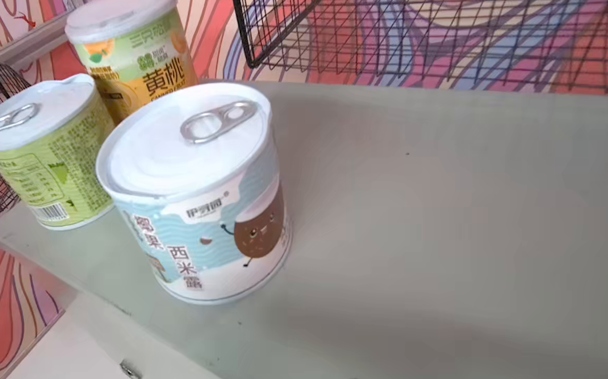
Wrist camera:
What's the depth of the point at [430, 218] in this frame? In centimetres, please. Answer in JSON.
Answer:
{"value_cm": 17.8}
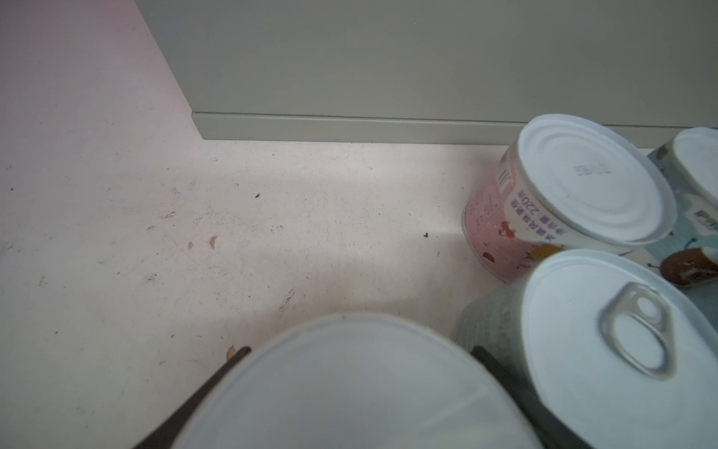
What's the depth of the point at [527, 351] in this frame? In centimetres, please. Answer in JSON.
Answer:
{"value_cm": 8.2}
